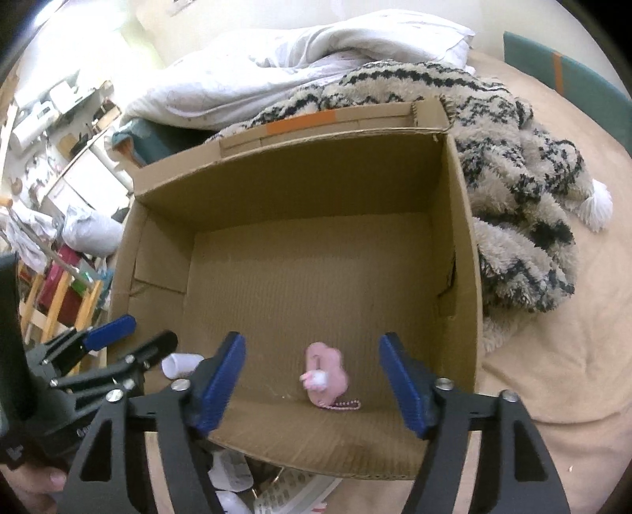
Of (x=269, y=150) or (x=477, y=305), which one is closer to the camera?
(x=477, y=305)

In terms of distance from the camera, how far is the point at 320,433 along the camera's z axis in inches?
5.34

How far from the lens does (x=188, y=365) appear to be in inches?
8.34

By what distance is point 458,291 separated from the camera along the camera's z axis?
0.116 metres

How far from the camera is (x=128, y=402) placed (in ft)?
0.200

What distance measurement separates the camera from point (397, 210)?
0.208 m

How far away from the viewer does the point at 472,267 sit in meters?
0.094

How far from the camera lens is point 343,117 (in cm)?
26.9

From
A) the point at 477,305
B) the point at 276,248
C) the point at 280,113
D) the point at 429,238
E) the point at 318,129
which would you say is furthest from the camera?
the point at 280,113

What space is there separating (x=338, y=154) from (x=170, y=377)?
0.811 feet

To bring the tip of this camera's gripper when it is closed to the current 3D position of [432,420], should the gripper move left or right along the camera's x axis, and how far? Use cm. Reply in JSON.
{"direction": "right", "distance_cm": 3.6}

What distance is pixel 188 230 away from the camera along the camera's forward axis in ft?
0.904

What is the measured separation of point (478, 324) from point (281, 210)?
19.4cm

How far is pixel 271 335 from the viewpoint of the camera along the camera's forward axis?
0.737 feet

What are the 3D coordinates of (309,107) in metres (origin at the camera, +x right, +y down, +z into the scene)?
(-0.007, -0.255, 0.309)

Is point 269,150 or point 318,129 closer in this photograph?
point 269,150

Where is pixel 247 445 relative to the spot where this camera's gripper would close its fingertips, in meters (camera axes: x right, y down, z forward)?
(-0.040, 0.063, -0.017)

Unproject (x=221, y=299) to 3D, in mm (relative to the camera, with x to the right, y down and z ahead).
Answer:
(-102, 28, 254)

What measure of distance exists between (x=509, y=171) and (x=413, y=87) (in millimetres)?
210

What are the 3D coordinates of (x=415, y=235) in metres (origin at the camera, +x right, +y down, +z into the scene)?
(0.091, -0.035, 0.204)

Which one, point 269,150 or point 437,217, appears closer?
point 269,150

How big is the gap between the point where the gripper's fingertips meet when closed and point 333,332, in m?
0.081

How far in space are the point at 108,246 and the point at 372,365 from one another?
2.119 metres

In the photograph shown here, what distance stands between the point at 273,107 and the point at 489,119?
13.17 inches

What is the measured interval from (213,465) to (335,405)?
12.3cm

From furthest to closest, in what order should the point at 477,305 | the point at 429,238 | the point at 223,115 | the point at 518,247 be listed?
1. the point at 223,115
2. the point at 429,238
3. the point at 518,247
4. the point at 477,305

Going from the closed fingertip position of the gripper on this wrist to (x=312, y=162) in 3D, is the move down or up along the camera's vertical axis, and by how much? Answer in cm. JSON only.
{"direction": "up", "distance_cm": 11.3}
